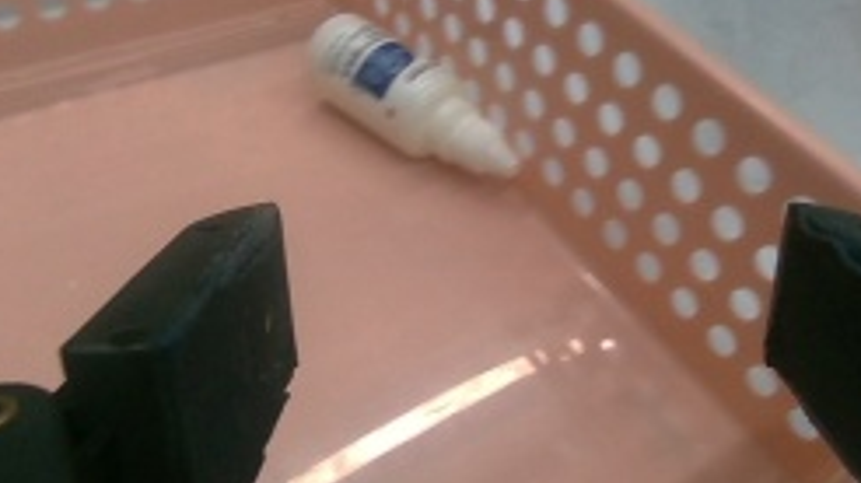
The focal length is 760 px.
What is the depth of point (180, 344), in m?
0.073
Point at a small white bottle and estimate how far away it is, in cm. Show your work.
Location: (386, 85)
Edges: (313, 35), (514, 169)
Span in the image = √((514 − 313)² + (169 − 35)²) = 242 px
Physical span ≈ 8.2 cm
Depth = focal length × physical span ÷ span in the image = 760 × 8.2 ÷ 242 = 25.8 cm
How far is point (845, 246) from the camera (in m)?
0.095
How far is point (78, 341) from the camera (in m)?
0.073
